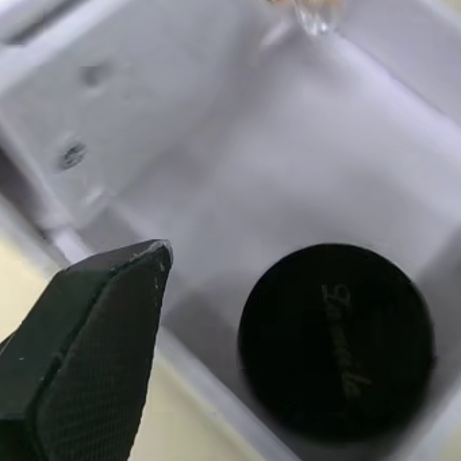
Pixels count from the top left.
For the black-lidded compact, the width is 5.0 cm.
